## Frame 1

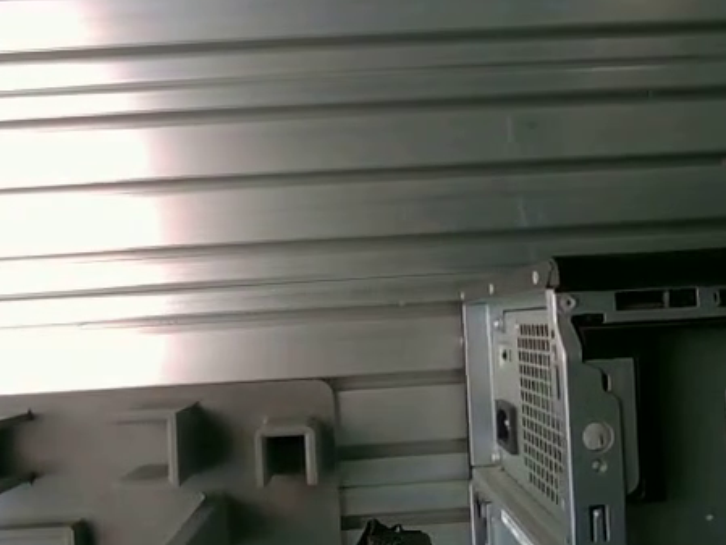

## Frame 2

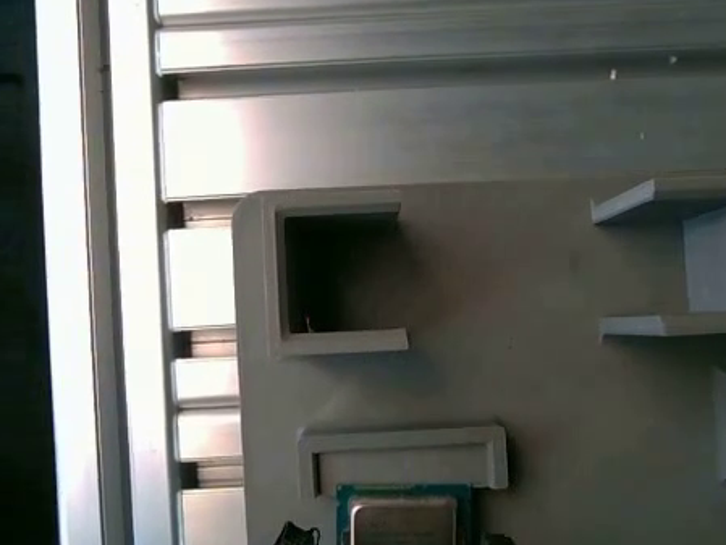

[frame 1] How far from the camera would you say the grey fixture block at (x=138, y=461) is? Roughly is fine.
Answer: The distance between the lens and the grey fixture block at (x=138, y=461) is 35 cm.
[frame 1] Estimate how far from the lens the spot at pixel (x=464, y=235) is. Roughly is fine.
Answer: The range from the camera to the spot at pixel (x=464, y=235) is 37 cm.
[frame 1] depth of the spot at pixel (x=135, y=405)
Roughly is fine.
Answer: The depth of the spot at pixel (x=135, y=405) is 36 cm.
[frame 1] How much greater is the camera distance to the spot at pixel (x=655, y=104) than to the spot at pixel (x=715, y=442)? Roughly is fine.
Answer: Behind the spot at pixel (x=715, y=442), at a greater camera distance, sits the spot at pixel (x=655, y=104), by 17 cm.
